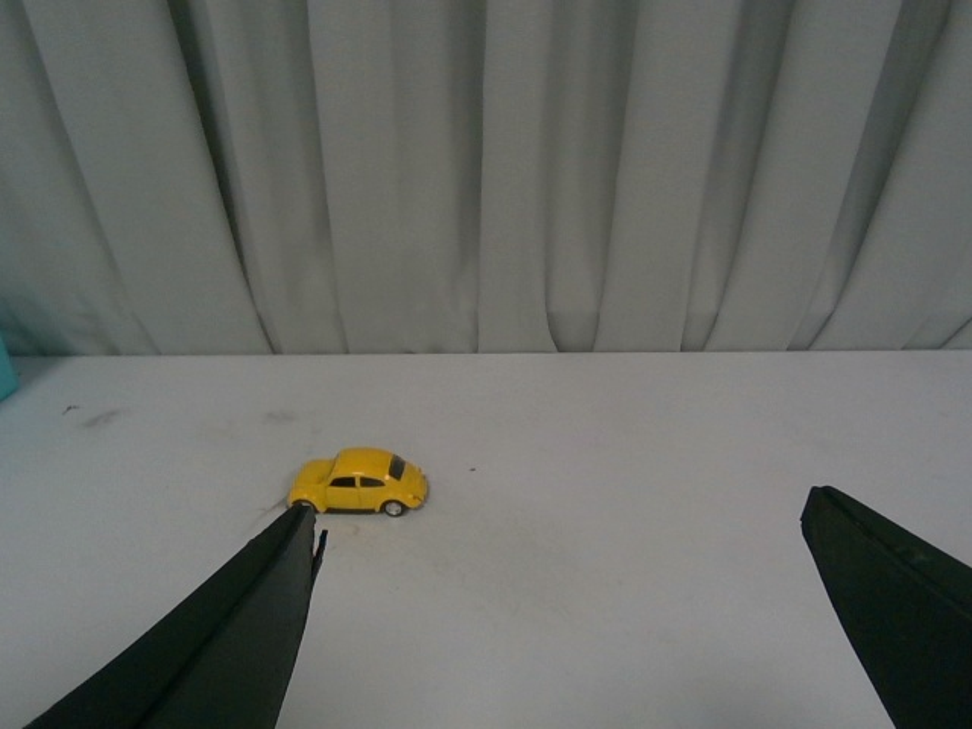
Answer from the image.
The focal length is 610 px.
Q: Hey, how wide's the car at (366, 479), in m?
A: 0.047
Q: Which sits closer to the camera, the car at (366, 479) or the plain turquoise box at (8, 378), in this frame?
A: car
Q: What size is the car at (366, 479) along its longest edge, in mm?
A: 100
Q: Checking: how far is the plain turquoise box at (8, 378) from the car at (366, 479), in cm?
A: 45.4
